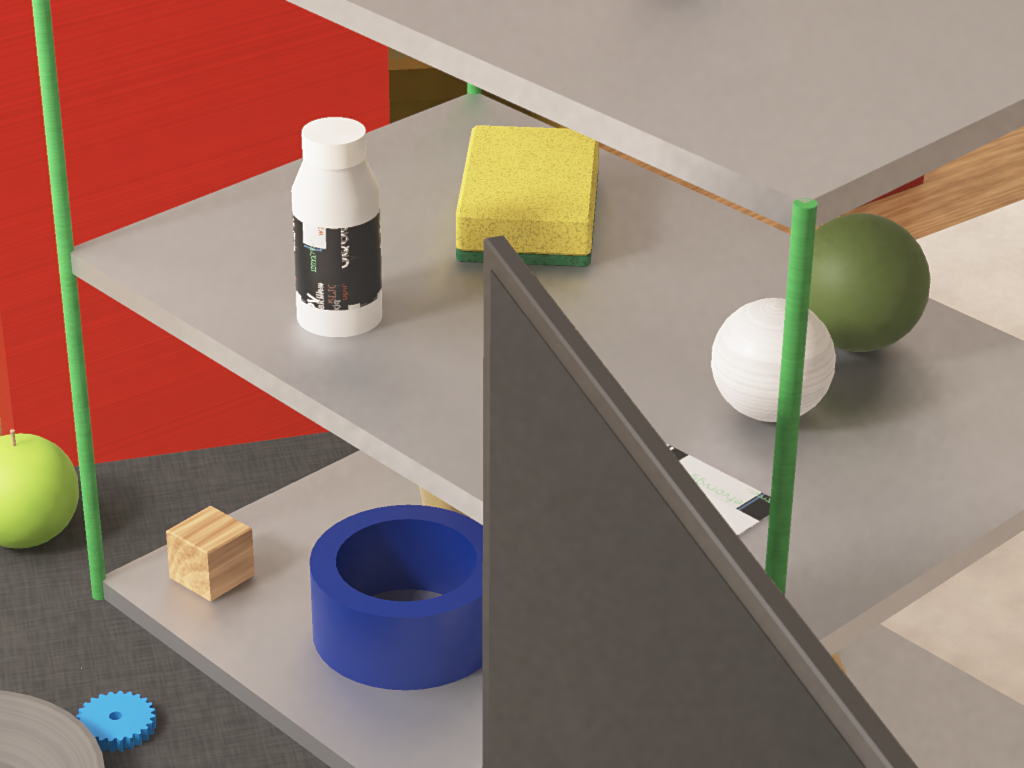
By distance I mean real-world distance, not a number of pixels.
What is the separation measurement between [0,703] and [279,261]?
27.2 centimetres

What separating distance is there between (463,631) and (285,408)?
162.2 cm

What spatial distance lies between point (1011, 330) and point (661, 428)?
1.938ft

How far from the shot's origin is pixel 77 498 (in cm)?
141.6

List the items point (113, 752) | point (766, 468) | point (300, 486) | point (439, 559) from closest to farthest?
point (766, 468) → point (113, 752) → point (439, 559) → point (300, 486)

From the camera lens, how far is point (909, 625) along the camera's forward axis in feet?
4.479

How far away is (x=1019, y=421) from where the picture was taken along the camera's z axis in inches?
44.54

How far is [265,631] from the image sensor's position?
1335 millimetres

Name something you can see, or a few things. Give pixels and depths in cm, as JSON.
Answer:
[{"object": "ball", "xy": [759, 359], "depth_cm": 109.4}]

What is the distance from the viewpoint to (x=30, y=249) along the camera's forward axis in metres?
2.573

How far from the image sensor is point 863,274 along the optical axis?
114.1cm

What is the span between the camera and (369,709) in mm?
1278

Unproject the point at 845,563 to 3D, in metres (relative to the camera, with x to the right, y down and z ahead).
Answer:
(0.141, 0.076, 1.034)

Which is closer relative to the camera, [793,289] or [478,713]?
[793,289]

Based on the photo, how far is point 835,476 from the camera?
1091 mm

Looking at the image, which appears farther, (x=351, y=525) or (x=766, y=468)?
(x=351, y=525)

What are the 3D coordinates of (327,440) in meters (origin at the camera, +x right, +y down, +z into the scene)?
(-0.115, 0.035, 1.522)

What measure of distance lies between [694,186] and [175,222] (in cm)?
254.0
